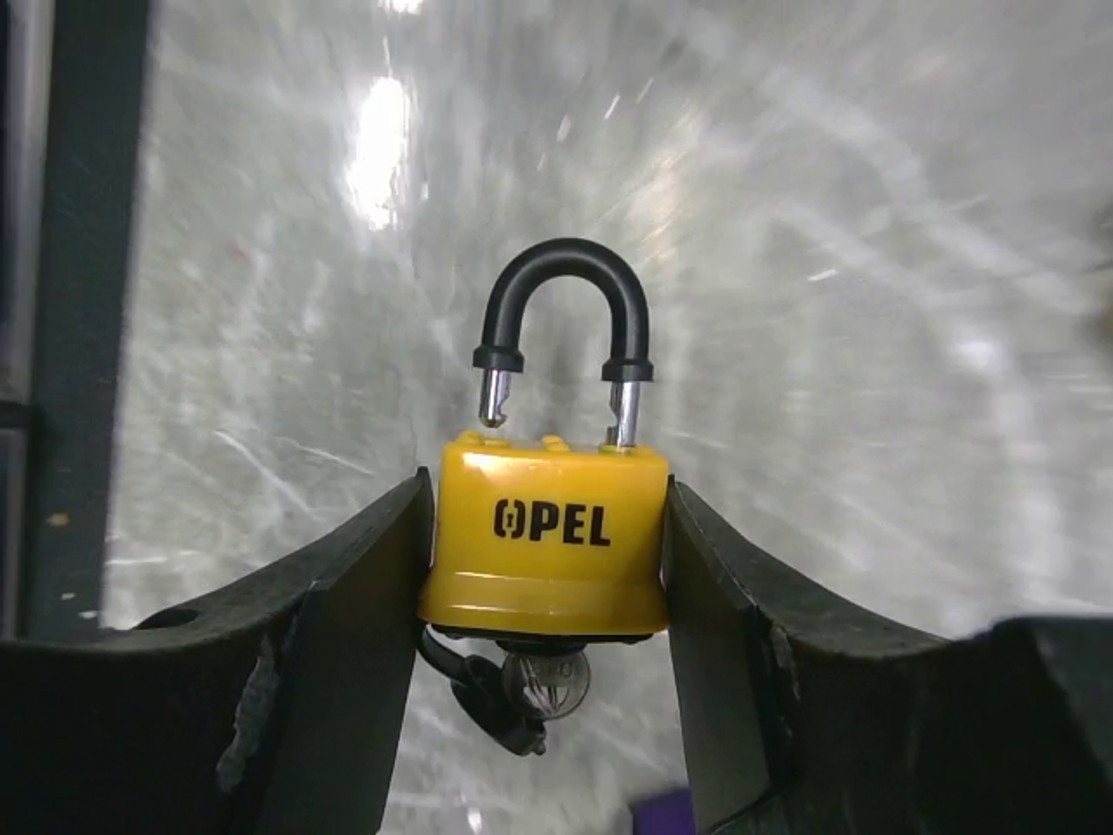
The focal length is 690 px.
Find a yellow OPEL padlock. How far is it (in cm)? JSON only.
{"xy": [546, 555], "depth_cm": 12.7}
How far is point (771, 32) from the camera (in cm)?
19.6
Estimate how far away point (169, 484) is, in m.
0.21
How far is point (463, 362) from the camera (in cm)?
21.1
